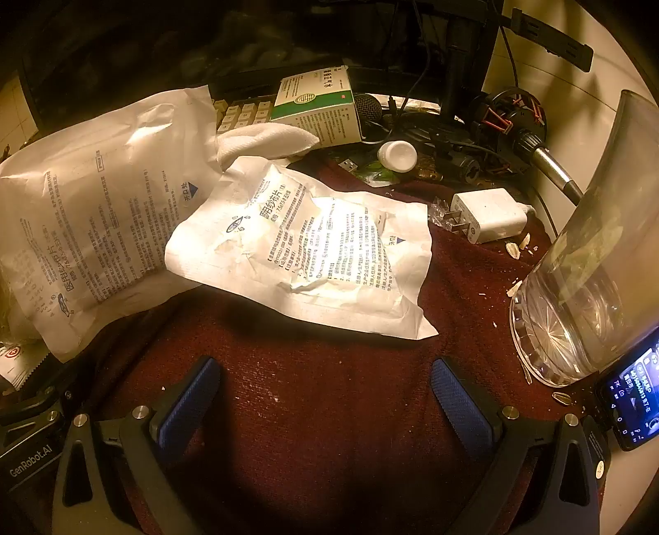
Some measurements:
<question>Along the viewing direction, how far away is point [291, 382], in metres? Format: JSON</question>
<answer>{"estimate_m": 0.105}</answer>
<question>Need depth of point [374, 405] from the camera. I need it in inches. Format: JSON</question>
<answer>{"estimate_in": 3.9}</answer>
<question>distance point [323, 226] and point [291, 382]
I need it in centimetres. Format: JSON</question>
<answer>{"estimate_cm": 7.5}</answer>
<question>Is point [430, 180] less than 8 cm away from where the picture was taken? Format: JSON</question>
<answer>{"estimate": false}</answer>
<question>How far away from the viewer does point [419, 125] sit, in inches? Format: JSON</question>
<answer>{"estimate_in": 7.8}</answer>
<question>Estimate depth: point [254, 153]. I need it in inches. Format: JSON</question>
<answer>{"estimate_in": 6.3}</answer>
